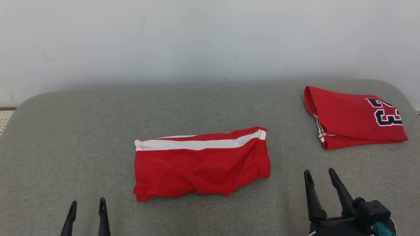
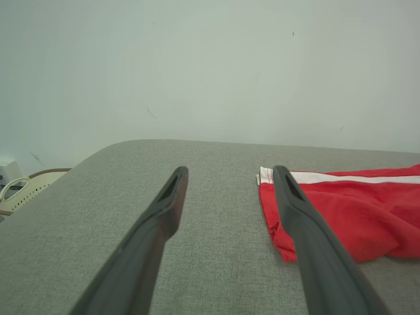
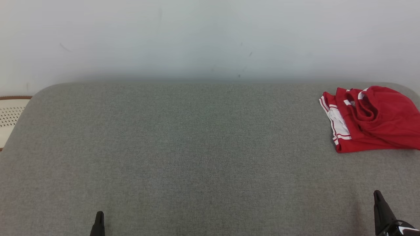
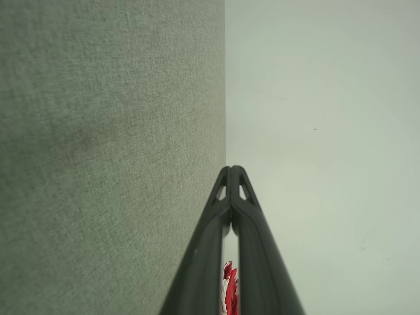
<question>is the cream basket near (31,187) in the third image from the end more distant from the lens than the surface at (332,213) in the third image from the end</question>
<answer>yes</answer>
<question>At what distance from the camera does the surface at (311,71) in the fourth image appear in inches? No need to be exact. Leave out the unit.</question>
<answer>14</answer>
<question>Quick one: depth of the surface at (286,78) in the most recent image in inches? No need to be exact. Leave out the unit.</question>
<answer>15</answer>
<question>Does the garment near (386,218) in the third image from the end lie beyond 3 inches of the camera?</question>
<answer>yes</answer>
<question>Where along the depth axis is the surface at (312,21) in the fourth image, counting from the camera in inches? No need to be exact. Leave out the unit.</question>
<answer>14</answer>
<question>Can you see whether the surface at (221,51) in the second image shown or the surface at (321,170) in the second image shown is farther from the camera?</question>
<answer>surface at (221,51) in the second image shown</answer>
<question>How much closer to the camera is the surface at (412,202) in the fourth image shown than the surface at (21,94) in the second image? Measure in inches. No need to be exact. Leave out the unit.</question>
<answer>12</answer>
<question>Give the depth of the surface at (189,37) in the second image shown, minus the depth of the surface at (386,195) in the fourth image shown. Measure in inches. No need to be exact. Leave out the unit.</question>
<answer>6</answer>
